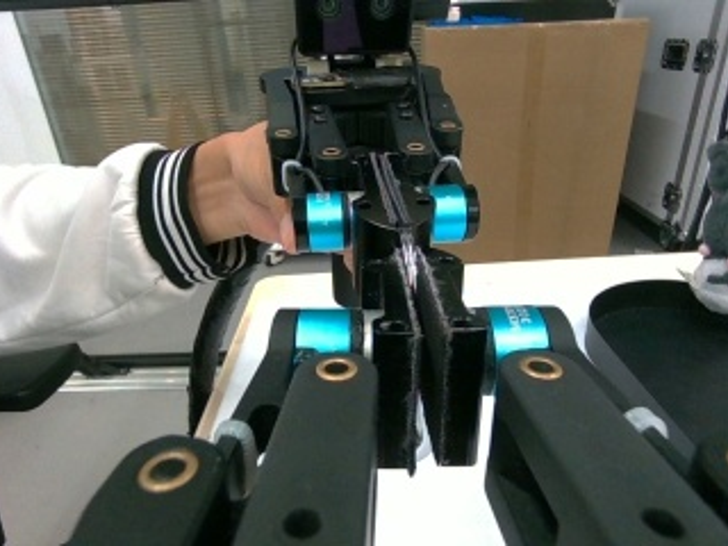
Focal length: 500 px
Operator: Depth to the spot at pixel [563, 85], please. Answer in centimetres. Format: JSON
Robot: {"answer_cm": 169}
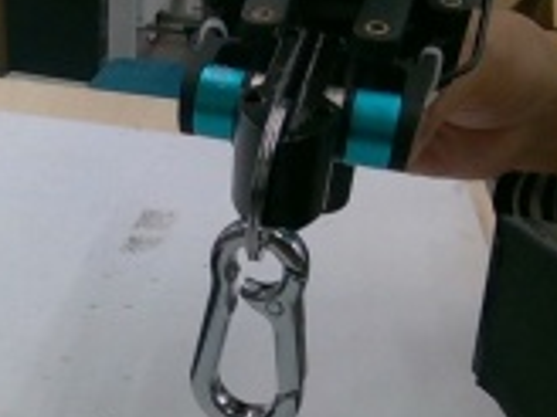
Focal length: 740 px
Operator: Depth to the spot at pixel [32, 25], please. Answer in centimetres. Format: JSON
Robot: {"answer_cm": 214}
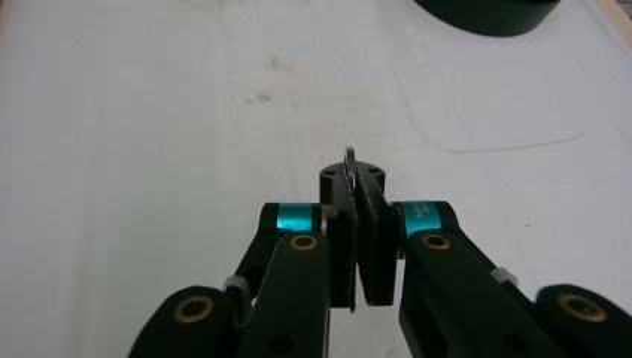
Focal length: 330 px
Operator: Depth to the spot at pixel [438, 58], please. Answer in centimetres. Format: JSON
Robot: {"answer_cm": 26}
